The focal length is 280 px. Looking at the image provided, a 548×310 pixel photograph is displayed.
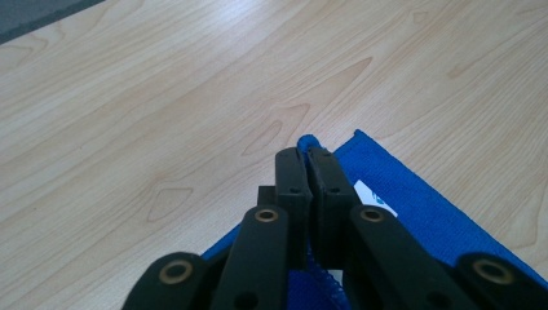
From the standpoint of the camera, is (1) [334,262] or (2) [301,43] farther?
(2) [301,43]

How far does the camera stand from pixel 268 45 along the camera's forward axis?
0.740 feet

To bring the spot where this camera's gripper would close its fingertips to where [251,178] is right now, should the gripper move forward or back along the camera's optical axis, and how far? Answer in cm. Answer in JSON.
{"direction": "forward", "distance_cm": 6.3}

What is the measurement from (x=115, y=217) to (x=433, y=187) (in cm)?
19.7

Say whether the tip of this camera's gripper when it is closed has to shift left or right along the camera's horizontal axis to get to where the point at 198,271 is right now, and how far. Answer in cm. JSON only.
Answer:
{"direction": "left", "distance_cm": 2.5}

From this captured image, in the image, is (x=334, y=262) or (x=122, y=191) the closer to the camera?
(x=334, y=262)

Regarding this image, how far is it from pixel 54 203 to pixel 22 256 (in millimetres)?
30

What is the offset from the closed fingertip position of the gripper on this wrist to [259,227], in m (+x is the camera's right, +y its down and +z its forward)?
(-0.013, 0.010, -0.046)

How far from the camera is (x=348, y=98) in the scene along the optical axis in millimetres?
207

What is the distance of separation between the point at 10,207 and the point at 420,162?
0.833 feet

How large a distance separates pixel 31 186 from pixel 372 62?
0.25 meters

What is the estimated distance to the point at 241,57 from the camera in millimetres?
219

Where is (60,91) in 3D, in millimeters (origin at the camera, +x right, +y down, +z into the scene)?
(-152, -45, 197)

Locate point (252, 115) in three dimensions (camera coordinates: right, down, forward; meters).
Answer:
(-0.015, -0.028, 0.197)

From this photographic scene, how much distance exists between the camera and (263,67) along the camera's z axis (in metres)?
0.21

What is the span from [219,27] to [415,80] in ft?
0.54

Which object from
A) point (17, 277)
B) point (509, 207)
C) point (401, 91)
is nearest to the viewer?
point (17, 277)

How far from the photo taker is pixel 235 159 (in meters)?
0.18

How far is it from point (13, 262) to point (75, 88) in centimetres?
11.6

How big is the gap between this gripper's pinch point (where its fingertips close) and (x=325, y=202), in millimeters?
36

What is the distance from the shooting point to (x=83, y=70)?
0.675ft

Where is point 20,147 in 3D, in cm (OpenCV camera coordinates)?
(-16.2, -0.5, 17.7)

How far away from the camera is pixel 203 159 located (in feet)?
0.59

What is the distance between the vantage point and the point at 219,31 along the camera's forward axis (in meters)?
0.23

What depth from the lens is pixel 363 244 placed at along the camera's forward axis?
0.205 ft

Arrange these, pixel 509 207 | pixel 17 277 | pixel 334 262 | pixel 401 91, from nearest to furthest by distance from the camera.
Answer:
pixel 334 262
pixel 17 277
pixel 509 207
pixel 401 91
